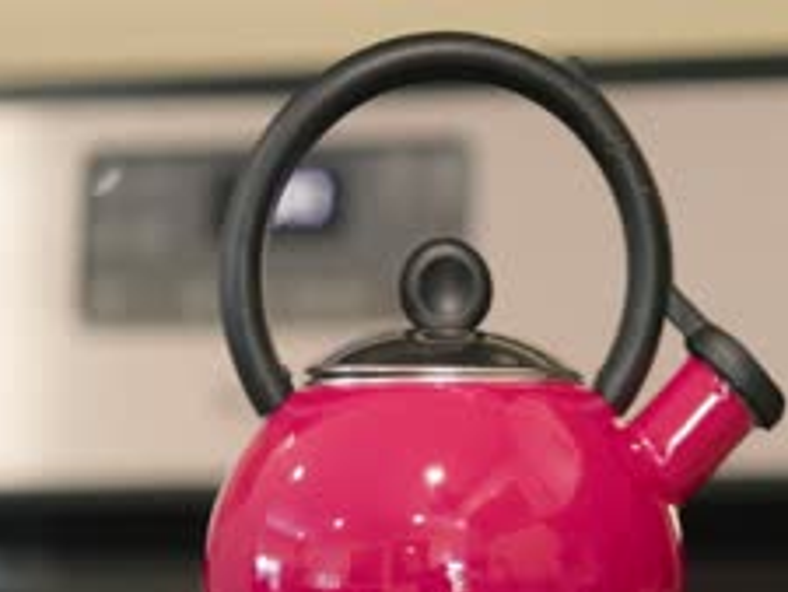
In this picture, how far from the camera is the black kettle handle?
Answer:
168 cm
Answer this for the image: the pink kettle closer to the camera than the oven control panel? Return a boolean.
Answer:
true
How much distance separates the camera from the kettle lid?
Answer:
168 cm
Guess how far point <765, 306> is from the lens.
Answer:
206 cm
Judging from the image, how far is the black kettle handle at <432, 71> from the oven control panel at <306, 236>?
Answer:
45 cm
